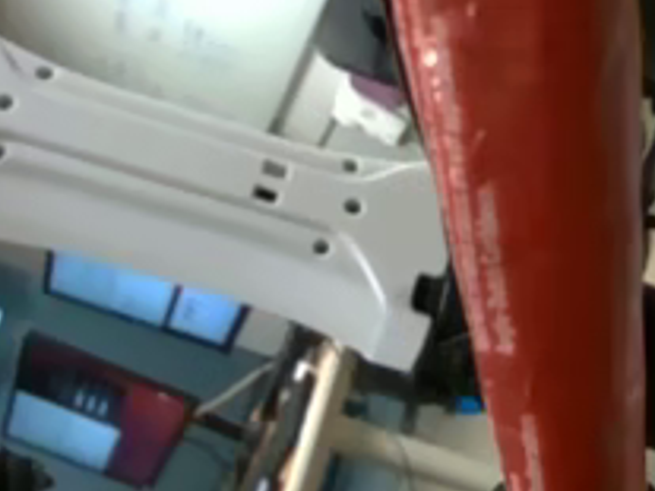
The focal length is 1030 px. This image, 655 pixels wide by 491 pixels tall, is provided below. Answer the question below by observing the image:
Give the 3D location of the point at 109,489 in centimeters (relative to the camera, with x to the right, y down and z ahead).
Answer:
(-46.6, 54.2, 254.9)

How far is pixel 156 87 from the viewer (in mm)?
3653

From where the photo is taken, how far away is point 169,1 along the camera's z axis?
132.89 inches

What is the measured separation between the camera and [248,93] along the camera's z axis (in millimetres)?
3586

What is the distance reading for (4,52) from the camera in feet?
1.265

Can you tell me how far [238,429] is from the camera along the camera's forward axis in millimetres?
2345

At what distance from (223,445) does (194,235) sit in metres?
2.076

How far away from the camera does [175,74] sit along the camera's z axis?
11.801 feet

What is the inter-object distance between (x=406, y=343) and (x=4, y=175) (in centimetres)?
14.2

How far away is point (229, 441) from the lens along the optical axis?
237.7 centimetres

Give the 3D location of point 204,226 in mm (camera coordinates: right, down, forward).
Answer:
(-39, -7, 369)

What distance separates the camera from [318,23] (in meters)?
3.037

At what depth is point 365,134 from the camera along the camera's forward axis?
11.372 ft

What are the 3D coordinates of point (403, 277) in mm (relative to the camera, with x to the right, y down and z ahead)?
(27, 11, 361)
